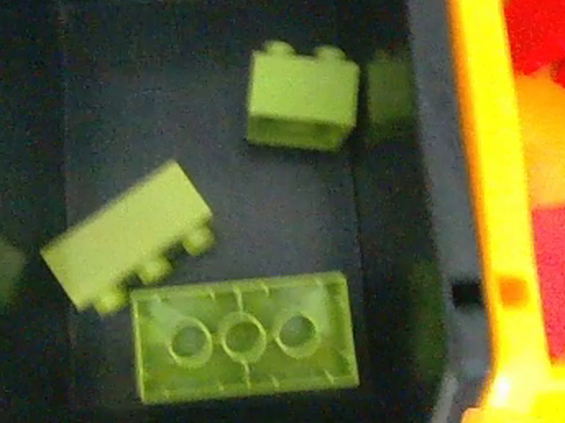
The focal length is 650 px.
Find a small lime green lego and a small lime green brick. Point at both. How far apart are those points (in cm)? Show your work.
Small lime green lego: at (120, 243), depth: about 18.6 cm
Small lime green brick: at (303, 99), depth: about 19.2 cm
Gap in the image plane: about 6.8 cm
Depth gap = 19.2 - 18.6 = 0.6 cm
Straight-line distance = sqrt(gap in the image plane^2 + depth gap^2) = sqrt(6.8^2 + 0.6^2) = 6.8 cm
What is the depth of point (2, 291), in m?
0.158
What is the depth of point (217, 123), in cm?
22.4
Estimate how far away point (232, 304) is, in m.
0.194
